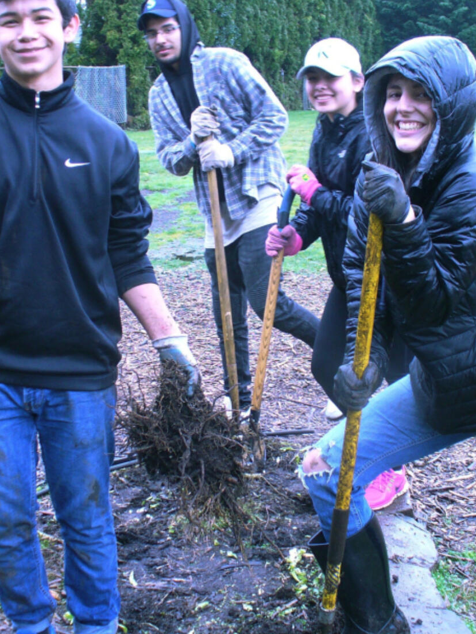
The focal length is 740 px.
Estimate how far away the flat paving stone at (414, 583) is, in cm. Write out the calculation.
Endpoints: (393, 594), (441, 595)
Actual size: about 18.1 cm
Apparent size = sqrt((441 - 393)^2 + (595 - 594)^2) = 48 px
Depth = focal length * actual size / apparent size = 740 * 18.1 / 48 = 279.0 cm
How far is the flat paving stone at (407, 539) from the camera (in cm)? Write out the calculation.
Endpoints: (379, 515), (430, 570)
Actual size: about 31.8 cm
Apparent size = sqrt((430 - 379)^2 + (570 - 515)^2) = 75 px
Depth = focal length * actual size / apparent size = 740 * 31.8 / 75 = 313.8 cm
